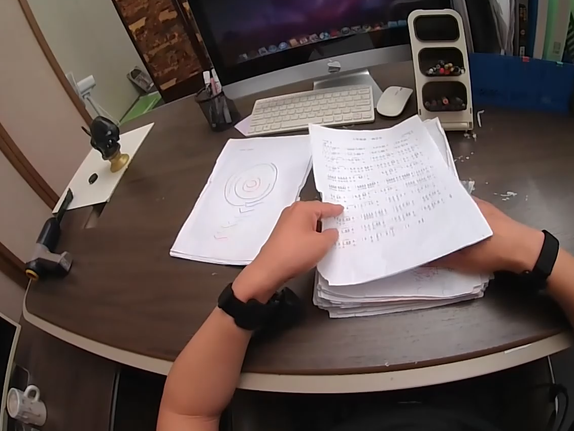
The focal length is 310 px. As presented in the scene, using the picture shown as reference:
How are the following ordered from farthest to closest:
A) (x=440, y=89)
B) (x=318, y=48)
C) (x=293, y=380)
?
(x=318, y=48), (x=440, y=89), (x=293, y=380)

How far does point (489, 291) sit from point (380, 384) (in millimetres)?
179

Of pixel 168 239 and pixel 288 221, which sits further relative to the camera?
pixel 168 239

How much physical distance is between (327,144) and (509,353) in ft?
1.35

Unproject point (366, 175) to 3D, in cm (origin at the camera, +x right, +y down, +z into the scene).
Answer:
(11.8, -6.0, 45.3)

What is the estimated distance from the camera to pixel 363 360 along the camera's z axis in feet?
1.07

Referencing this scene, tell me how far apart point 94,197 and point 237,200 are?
47.3 cm

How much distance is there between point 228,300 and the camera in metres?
0.31

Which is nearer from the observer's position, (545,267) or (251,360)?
(545,267)

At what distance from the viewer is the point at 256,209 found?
0.52 metres

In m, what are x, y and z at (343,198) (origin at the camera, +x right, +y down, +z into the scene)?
(0.079, -0.024, 0.431)

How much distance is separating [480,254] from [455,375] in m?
0.15

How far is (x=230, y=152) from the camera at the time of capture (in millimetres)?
642

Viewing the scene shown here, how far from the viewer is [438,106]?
0.47m

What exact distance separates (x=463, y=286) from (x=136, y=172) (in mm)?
756

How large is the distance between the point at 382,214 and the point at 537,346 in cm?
28.0

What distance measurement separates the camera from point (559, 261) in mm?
235

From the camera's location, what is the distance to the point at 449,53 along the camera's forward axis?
515 mm

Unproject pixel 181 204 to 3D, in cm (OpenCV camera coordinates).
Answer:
(-20.8, -2.0, 58.8)

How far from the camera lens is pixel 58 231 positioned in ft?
2.26

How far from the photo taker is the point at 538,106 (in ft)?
1.56

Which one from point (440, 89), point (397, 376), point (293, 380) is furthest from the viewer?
point (440, 89)
